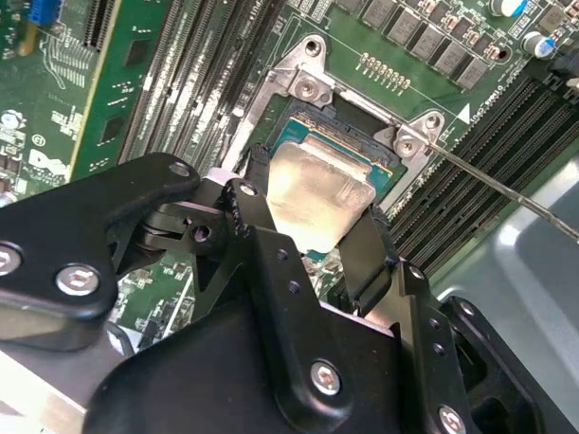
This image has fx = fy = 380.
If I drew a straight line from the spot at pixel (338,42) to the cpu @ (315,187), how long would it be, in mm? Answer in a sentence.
The spot at pixel (338,42) and the cpu @ (315,187) sit about 52 millimeters from each other.
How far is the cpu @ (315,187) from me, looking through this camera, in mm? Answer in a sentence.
The camera sees the cpu @ (315,187) at a depth of 142 millimeters.
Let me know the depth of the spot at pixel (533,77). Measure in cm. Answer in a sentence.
The spot at pixel (533,77) is at a depth of 13.5 centimeters.
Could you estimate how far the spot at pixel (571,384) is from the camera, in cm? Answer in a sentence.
The spot at pixel (571,384) lies at roughly 12.7 centimeters from the camera.
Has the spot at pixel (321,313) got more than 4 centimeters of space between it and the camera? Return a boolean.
True
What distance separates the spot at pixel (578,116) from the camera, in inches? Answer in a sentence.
From where the picture was taken, the spot at pixel (578,116) is about 5.7 inches away.
